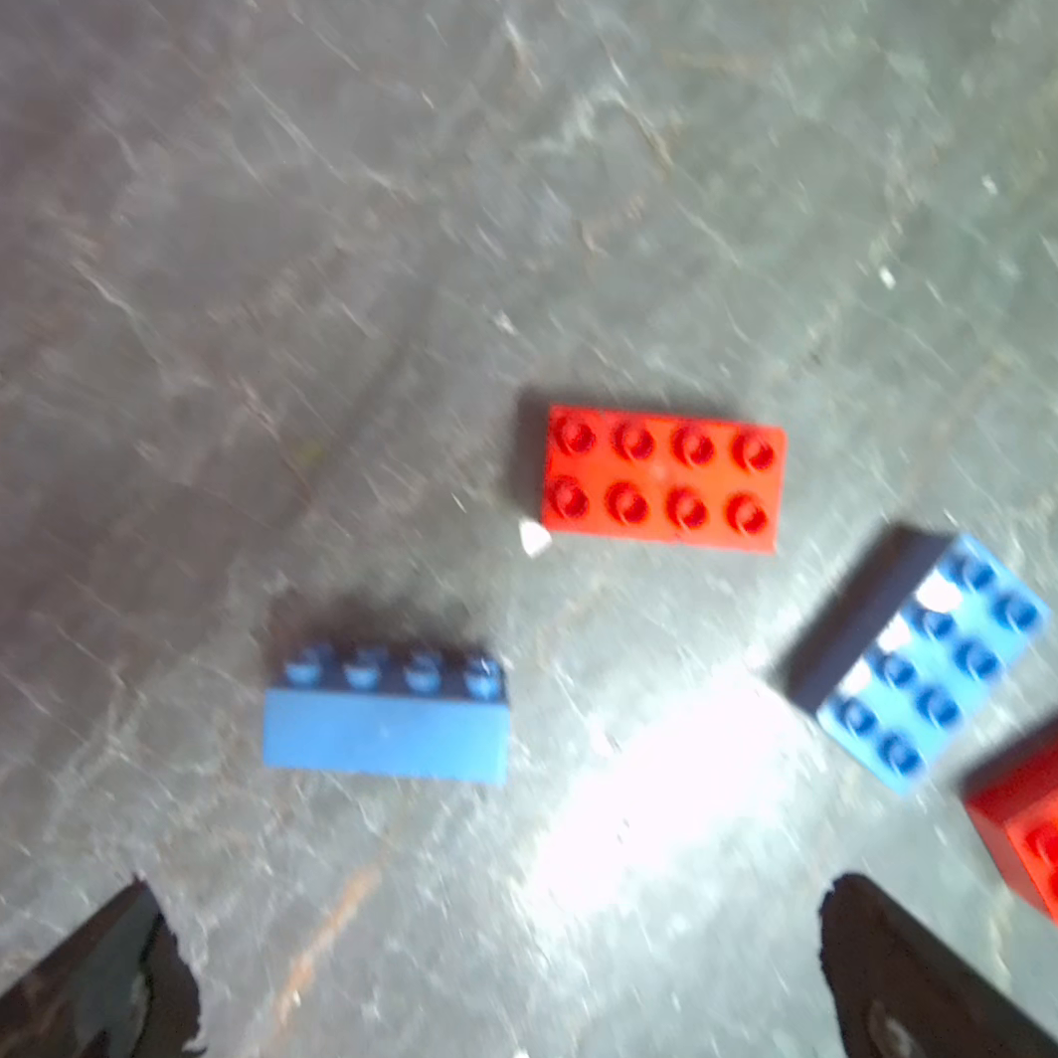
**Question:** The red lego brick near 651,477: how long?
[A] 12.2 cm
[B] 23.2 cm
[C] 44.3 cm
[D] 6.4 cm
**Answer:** [D]

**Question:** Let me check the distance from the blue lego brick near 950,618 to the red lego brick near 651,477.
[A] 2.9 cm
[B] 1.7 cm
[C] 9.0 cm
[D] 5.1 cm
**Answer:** [C]

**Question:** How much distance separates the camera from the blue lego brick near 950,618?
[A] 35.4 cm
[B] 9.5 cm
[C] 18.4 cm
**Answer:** [C]

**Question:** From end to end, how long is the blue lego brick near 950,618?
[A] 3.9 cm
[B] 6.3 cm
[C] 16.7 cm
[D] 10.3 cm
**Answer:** [B]

